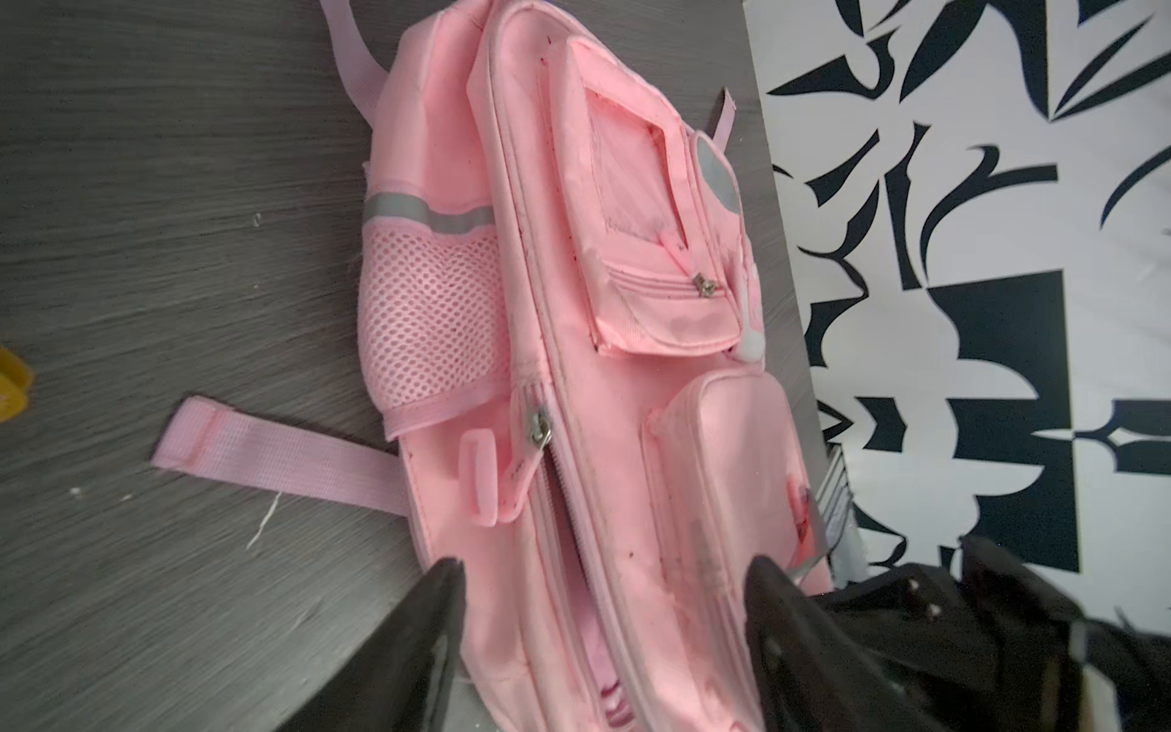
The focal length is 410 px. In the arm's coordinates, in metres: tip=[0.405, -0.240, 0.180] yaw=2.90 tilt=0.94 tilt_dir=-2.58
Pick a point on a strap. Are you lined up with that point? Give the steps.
Strap: pixel (217, 443)
Spot straight below the gripper: (403, 511)
Error right in the picture ≈ -0.062 m
Error up in the picture ≈ 0.028 m
Picture right, in the arm's axes = (cos(yaw), sin(yaw)) = (cos(2.90), sin(2.90)) = (-0.971, 0.239)
Picture up, in the arm's axes = (-sin(yaw), cos(yaw)) = (-0.239, -0.971)
Move = error right · picture right + error up · picture up = -0.062 · (-0.971, 0.239) + 0.028 · (-0.239, -0.971) = (0.054, -0.042) m
New position = tip + move = (0.405, -0.240) + (0.054, -0.042) = (0.459, -0.282) m
Length of the move = √(0.054² + (-0.042)²) = 0.068 m
Lined up (within 0.02 m)? 0.068 ≥ 0.02, so no
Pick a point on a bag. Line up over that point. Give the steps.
Bag: pixel (599, 466)
Spot straight below the gripper: (403, 511)
Error right in the picture ≈ 0.049 m
Error up in the picture ≈ 0.019 m
Picture right, in the arm's axes = (cos(yaw), sin(yaw)) = (cos(2.90), sin(2.90)) = (-0.971, 0.239)
Picture up, in the arm's axes = (-sin(yaw), cos(yaw)) = (-0.239, -0.971)
Move = error right · picture right + error up · picture up = 0.049 · (-0.971, 0.239) + 0.019 · (-0.239, -0.971) = (-0.052, -0.007) m
New position = tip + move = (0.405, -0.240) + (-0.052, -0.007) = (0.353, -0.247) m
Length of the move = √((-0.052)² + (-0.007)²) = 0.052 m
Lined up to begin with (within 0.02 m)? 0.052 ≥ 0.02, so no
